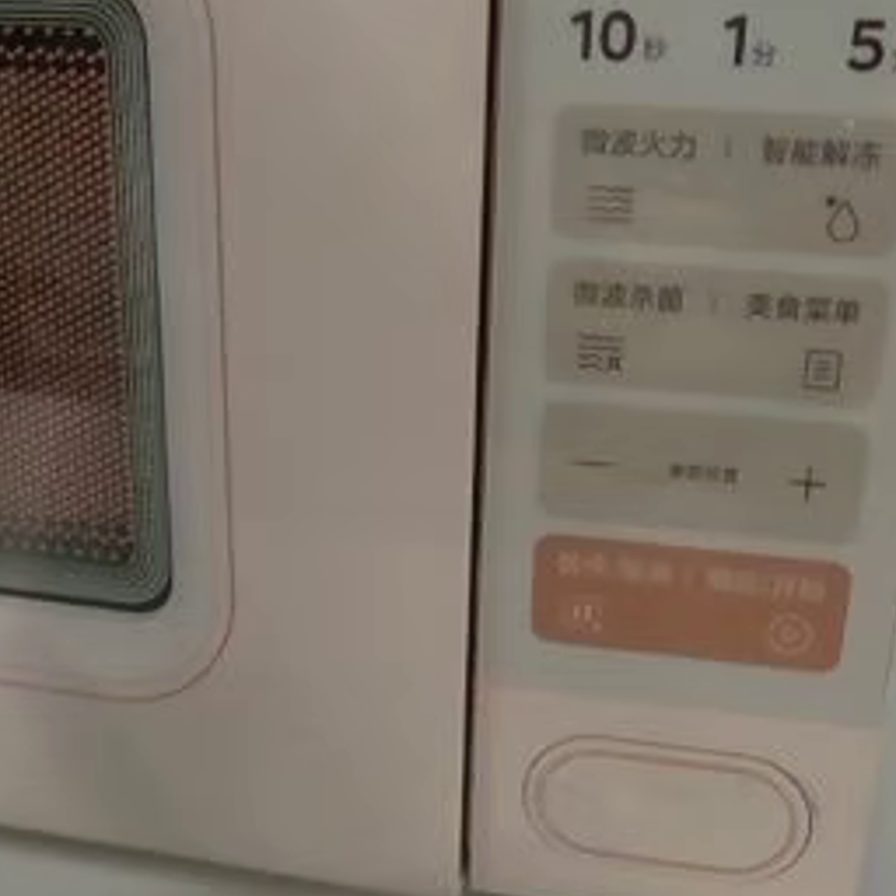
Could you estimate how far the orange key is from the camera? (in mm) Just the number.

260

Measure the button for me, longest side. (in mm) Just the number.

57

Estimate the physical length of the orange key from the picture. (in mm) Just the number.

58

